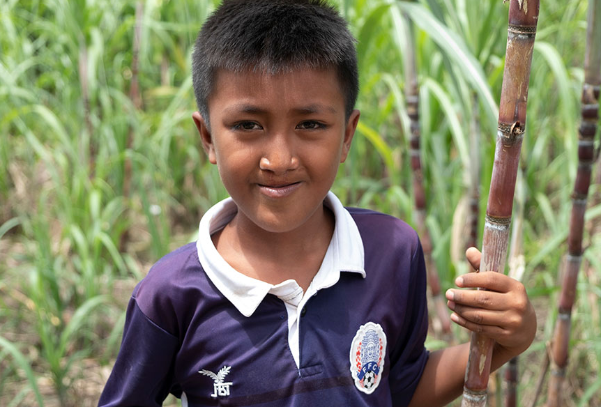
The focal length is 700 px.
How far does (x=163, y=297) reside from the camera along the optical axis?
90 cm

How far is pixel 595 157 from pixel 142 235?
72.5 inches

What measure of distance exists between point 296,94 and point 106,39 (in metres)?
1.90

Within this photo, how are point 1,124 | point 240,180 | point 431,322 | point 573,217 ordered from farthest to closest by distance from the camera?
point 1,124 > point 431,322 > point 573,217 > point 240,180

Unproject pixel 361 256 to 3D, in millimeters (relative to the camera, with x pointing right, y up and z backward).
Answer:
(83, -73, -954)

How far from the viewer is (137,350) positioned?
90cm

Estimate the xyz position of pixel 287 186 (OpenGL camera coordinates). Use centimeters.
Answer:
(-2, 2, -85)

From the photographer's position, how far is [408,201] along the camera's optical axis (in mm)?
1790

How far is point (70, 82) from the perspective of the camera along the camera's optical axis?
95.9 inches

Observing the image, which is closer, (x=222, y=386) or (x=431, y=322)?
(x=222, y=386)

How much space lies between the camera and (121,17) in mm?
3019

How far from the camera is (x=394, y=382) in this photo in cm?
101

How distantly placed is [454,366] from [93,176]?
1.67m

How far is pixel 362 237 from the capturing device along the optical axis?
0.99 metres

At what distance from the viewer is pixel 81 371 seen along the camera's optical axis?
1.71m

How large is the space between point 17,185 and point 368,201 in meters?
1.34

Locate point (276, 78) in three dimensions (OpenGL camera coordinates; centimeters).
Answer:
(-3, 15, -83)

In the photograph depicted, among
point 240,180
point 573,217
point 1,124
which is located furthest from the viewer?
point 1,124

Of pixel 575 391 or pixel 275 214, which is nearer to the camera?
pixel 275 214

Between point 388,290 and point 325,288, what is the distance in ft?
0.32

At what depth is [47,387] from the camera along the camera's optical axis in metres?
1.86

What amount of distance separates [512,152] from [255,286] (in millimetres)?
366
